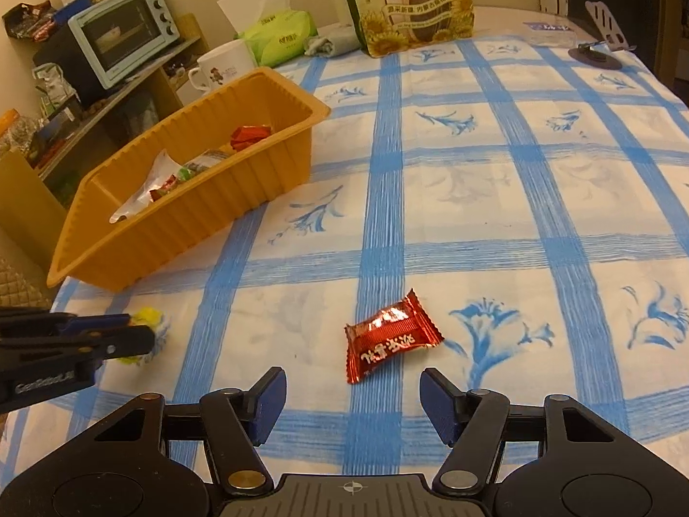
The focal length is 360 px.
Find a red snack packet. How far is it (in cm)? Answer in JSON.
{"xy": [402, 326], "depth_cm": 18.6}
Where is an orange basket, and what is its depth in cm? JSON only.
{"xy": [110, 256], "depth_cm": 24.6}
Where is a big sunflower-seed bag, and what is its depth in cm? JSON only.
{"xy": [405, 0], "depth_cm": 39.8}
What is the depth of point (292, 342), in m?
0.214
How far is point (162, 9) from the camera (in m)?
0.891
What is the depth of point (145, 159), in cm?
36.7
